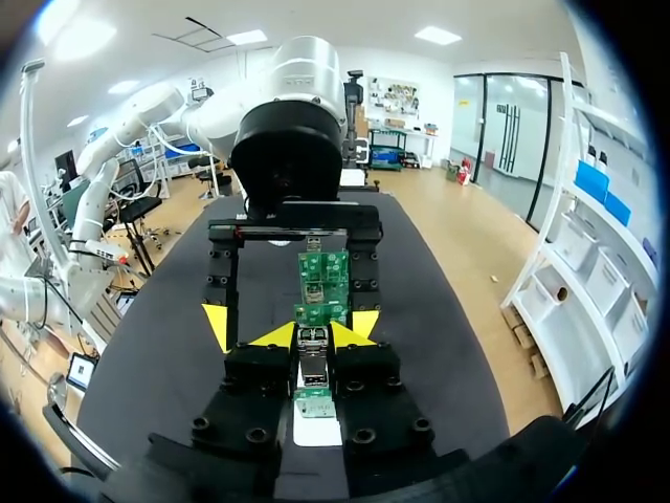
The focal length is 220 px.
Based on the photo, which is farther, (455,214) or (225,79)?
(225,79)

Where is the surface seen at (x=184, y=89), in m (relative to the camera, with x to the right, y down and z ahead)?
(-2.587, -2.934, 2.823)

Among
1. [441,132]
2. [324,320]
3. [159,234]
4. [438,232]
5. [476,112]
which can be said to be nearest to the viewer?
[324,320]

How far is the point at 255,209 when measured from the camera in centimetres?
16.1

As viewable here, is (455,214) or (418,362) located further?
(455,214)

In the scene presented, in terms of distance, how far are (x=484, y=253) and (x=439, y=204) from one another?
98.4 cm

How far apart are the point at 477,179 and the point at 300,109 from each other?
4530mm

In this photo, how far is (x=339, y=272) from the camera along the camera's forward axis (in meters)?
0.265

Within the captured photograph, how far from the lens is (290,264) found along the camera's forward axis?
1.517 ft

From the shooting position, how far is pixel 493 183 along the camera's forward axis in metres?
2.913

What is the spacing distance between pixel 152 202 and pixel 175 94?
177.3 cm

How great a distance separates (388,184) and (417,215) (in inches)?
35.99

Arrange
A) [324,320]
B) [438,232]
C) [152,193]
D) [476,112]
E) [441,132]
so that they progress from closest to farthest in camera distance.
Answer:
[324,320]
[438,232]
[152,193]
[476,112]
[441,132]

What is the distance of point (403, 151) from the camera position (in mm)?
3493

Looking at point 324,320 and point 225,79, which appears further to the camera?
point 225,79

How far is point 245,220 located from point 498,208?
3578 millimetres

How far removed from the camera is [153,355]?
254mm

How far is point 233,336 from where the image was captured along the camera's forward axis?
15.0 cm

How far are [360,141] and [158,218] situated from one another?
314.2 cm

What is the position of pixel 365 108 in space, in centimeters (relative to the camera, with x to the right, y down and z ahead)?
(78.5, -237.3, 329.5)

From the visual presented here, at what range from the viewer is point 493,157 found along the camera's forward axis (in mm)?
2767

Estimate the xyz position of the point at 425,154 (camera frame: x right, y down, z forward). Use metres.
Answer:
(2.087, -1.787, 3.811)

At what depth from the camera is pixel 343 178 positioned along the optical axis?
2333 mm
